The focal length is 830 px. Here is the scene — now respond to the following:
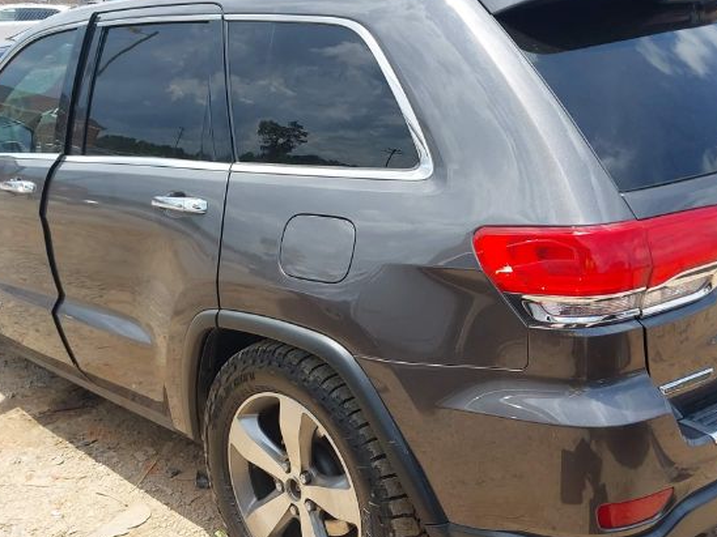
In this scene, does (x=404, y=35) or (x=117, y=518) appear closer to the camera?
(x=404, y=35)

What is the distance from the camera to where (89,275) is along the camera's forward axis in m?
3.15

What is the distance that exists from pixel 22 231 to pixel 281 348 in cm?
165

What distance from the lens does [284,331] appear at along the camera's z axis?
2292mm

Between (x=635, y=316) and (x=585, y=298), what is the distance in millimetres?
127

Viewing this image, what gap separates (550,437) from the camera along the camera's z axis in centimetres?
185

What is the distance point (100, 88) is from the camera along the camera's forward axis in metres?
3.18

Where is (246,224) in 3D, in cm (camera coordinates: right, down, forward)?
(-32, -13, 241)

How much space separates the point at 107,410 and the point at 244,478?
5.35 feet

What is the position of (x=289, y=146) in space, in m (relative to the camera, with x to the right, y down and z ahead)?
(-0.20, -0.35, 2.44)

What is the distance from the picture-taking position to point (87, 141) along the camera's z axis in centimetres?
319

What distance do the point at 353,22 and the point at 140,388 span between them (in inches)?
62.0

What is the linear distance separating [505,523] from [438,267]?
645 mm

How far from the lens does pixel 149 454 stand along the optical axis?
3675 mm

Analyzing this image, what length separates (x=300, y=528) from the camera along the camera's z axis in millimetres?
2654

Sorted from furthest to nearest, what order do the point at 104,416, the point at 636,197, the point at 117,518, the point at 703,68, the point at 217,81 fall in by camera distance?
the point at 104,416 > the point at 117,518 > the point at 217,81 > the point at 703,68 > the point at 636,197

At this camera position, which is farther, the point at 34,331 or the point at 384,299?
the point at 34,331

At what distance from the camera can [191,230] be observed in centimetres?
261

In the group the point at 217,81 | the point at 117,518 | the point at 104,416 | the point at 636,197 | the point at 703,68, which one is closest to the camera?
the point at 636,197

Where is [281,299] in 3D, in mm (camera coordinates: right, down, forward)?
(-210, 86, 2282)

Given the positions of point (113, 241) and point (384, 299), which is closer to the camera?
point (384, 299)

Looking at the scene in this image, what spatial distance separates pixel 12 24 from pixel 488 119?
25.0 m

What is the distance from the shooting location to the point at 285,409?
2403 millimetres
